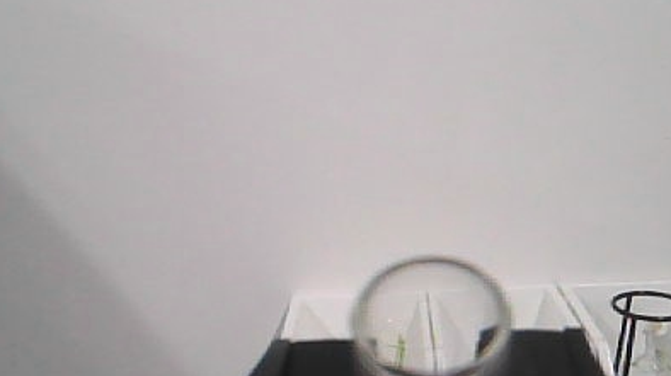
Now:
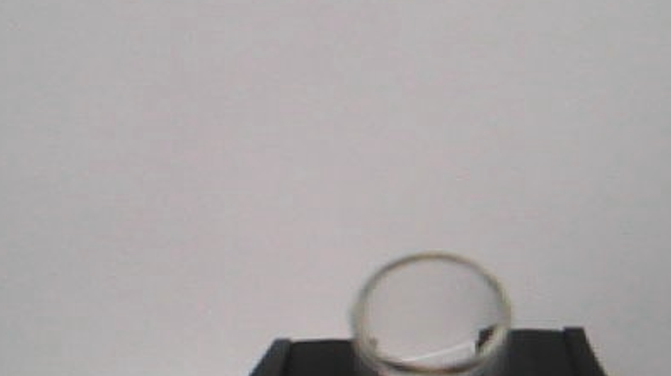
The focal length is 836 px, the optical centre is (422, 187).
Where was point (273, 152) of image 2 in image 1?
[512, 113]
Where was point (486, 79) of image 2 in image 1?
out of view
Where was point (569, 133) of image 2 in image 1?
out of view
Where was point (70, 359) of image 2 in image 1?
[359, 257]
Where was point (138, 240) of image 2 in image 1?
[411, 174]
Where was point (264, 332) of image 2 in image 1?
[496, 252]
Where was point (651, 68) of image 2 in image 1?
out of view
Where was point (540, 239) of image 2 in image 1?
out of view
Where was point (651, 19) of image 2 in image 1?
out of view
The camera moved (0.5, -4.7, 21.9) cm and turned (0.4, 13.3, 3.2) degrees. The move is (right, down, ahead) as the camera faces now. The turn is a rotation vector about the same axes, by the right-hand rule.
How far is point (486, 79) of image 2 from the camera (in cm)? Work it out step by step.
Same point in image 1: out of view, so can't triangulate
Estimated depth ~ 77.8 cm
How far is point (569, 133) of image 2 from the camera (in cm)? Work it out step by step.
Same point in image 1: out of view, so can't triangulate
Estimated depth ~ 81.6 cm
